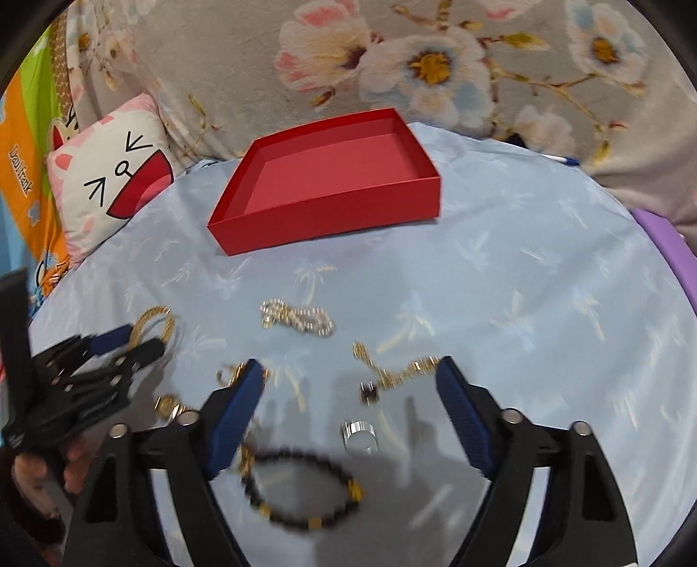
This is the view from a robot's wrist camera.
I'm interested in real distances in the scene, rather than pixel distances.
The distance separating the spot at pixel [312, 128] and the spot at pixel [411, 434] is roughly 17.5 in.
The distance separating the spot at pixel [129, 247] and the spot at pixel [254, 511] is roughly 18.6 in.
The distance separating the spot at pixel [328, 128] and the spot at pixel [358, 479] is roughly 18.1 in.
With the spot at pixel [411, 434] set to zero depth, the spot at pixel [328, 128] sits at 9.6 in.
The camera is separated from the spot at pixel [312, 128] by 15.2 in.
Looking at the spot at pixel [358, 479] and the spot at pixel [129, 247], what sits nearer the lens is the spot at pixel [358, 479].
The spot at pixel [296, 514] has a depth from the camera of 4.5 in.
The spot at pixel [254, 511] is at a depth of 4.6 in.
